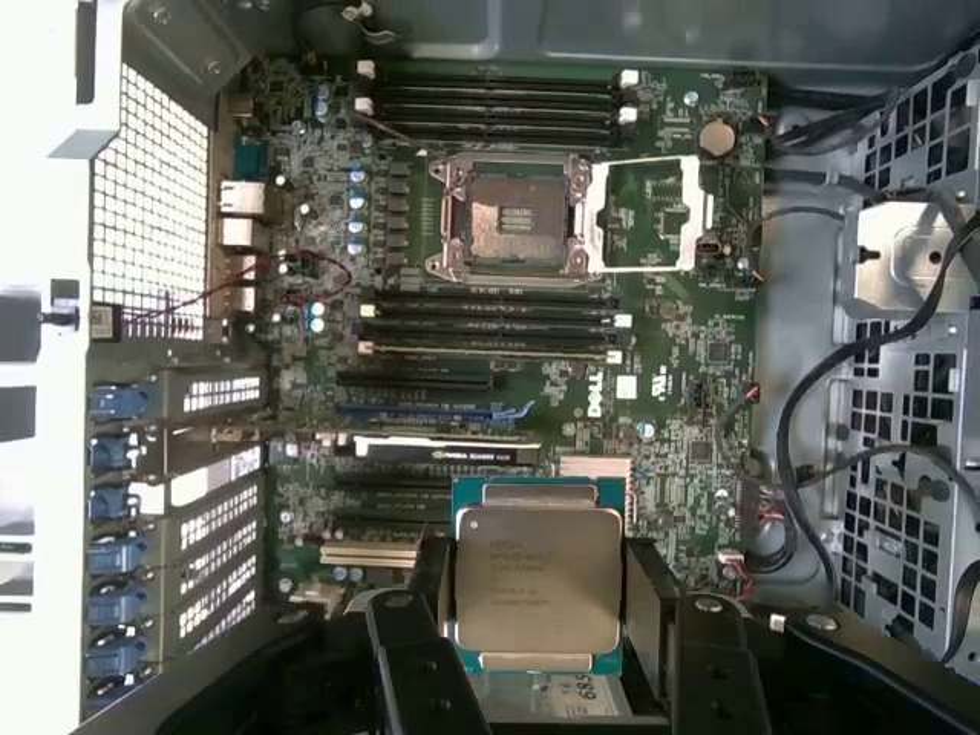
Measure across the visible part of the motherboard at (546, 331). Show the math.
True span ≈ 29.3 cm
Opposite edges: (256, 326), (753, 335)
Span in the image = √((753 - 256)² + (335 - 326)²) = 497 px
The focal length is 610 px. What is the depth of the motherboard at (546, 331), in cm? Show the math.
Depth = focal length × true span / span in the image = 610 × 29.3 / 497 = 36.0 cm
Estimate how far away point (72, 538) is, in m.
0.210
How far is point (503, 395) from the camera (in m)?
0.357
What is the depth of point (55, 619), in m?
0.209
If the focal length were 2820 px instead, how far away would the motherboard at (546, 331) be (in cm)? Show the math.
Depth = focal length × true span / span in the image = 2820 × 29.3 / 497 = 166.2 cm
